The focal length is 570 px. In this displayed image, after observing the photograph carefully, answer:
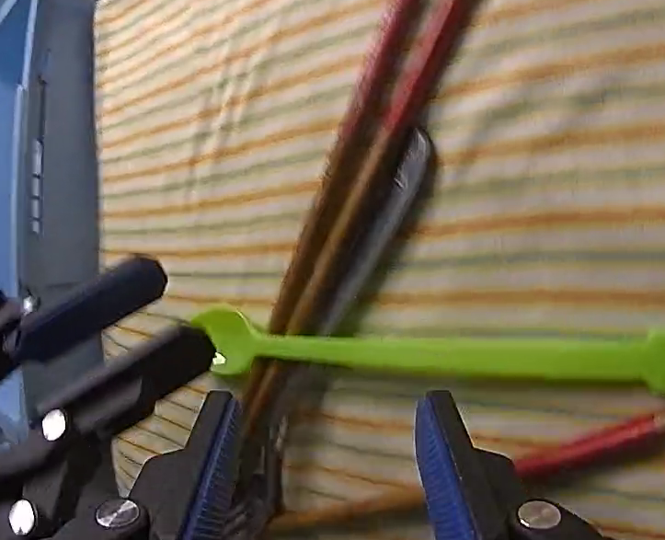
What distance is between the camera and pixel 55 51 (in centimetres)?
27.5

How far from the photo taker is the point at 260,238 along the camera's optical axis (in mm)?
197

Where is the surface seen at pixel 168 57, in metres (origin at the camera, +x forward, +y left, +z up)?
(0.239, 0.075, 0.097)

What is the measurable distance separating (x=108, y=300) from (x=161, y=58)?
0.13 metres

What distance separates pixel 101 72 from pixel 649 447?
304mm

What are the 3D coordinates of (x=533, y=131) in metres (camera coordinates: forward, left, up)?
(0.127, -0.048, 0.033)

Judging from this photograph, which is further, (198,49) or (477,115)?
(198,49)

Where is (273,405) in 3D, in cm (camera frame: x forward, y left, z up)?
(19.1, 2.0, -4.7)

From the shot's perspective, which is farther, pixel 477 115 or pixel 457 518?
pixel 477 115

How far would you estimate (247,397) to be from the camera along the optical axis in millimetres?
193

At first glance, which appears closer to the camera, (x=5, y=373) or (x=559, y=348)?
(x=559, y=348)

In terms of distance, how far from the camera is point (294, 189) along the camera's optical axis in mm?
185

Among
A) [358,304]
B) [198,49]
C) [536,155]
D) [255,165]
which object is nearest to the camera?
[536,155]

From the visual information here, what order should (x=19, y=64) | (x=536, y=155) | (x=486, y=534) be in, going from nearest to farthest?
(x=486, y=534), (x=536, y=155), (x=19, y=64)

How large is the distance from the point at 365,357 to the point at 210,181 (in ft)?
0.34

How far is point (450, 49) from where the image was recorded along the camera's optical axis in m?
0.14

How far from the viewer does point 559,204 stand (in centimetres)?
12.3

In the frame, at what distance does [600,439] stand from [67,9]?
330 millimetres

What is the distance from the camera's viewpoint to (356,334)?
16.6 cm

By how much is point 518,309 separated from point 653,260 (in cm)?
3.6

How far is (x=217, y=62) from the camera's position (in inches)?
8.40

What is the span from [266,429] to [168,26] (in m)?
0.18

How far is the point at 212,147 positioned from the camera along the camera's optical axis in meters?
0.22
